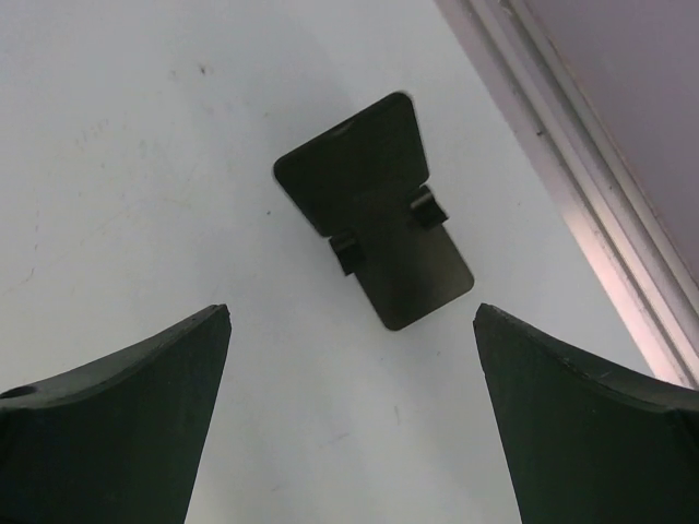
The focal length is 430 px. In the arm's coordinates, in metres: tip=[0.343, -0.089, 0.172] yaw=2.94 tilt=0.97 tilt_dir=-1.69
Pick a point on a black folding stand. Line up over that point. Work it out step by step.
Black folding stand: pixel (377, 209)
Going straight down, the gripper lands at: (378, 306)
Error right in the picture ≈ 0.004 m
Error up in the picture ≈ 0.054 m
Picture right, in the arm's axes = (cos(yaw), sin(yaw)) = (cos(2.94), sin(2.94)) = (-0.980, 0.200)
Picture up, in the arm's axes = (-sin(yaw), cos(yaw)) = (-0.200, -0.980)
Move = error right * picture right + error up * picture up = 0.004 * (-0.980, 0.200) + 0.054 * (-0.200, -0.980) = (-0.015, -0.052) m
Goal = tip + move = (0.343, -0.089) + (-0.015, -0.052) = (0.328, -0.141) m
Length of the move = sqrt((-0.015)^2 + (-0.052)^2) = 0.054 m
Already lined up (within 0.02 m)? 0.054 >= 0.02, so no
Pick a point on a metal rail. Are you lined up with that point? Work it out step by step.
Metal rail: pixel (568, 164)
Going straight down, the gripper lands at: (378, 306)
Error right in the picture ≈ 0.139 m
Error up in the picture ≈ 0.103 m
Picture right, in the arm's axes = (cos(yaw), sin(yaw)) = (cos(2.94), sin(2.94)) = (-0.980, 0.200)
Picture up, in the arm's axes = (-sin(yaw), cos(yaw)) = (-0.200, -0.980)
Move = error right * picture right + error up * picture up = 0.139 * (-0.980, 0.200) + 0.103 * (-0.200, -0.980) = (-0.157, -0.073) m
Goal = tip + move = (0.343, -0.089) + (-0.157, -0.073) = (0.186, -0.162) m
Length of the move = sqrt((-0.157)^2 + (-0.073)^2) = 0.173 m
Lined up (within 0.02 m)? 0.173 >= 0.02, so no
